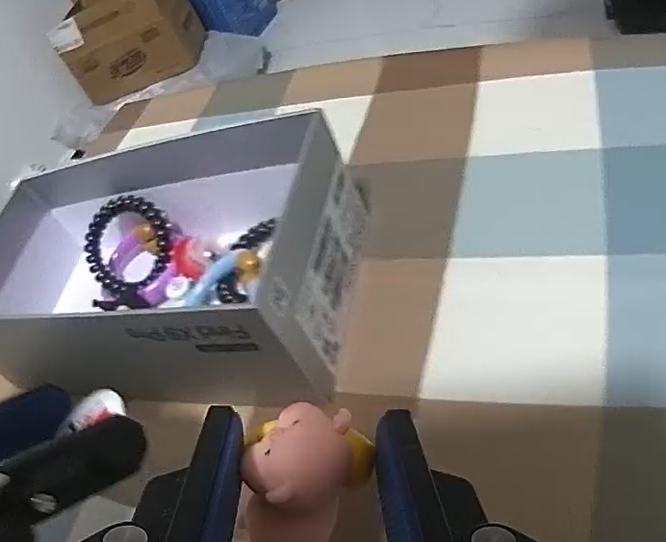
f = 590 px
The small pink figurine near (295, 466) and the spot at (121, 466): which one is nearer to the camera?
The small pink figurine near (295, 466)
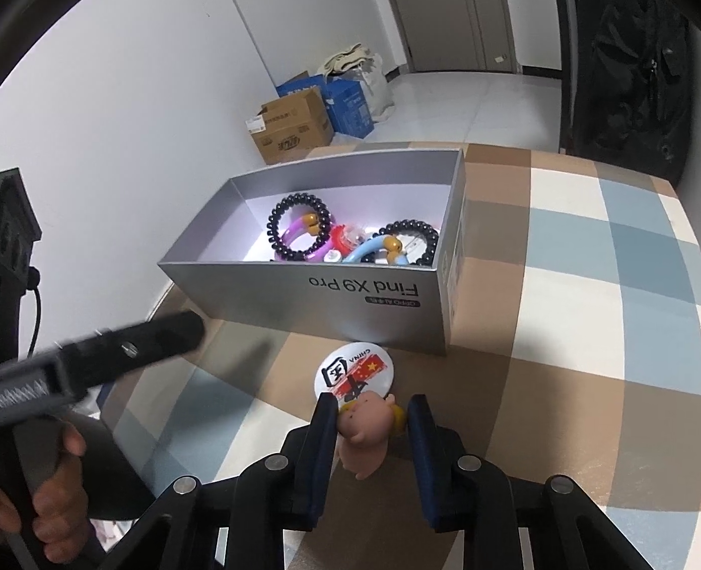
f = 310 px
The open grey box near (316, 301) and the small pink figurine near (367, 440): which one is nearer to the camera?
The small pink figurine
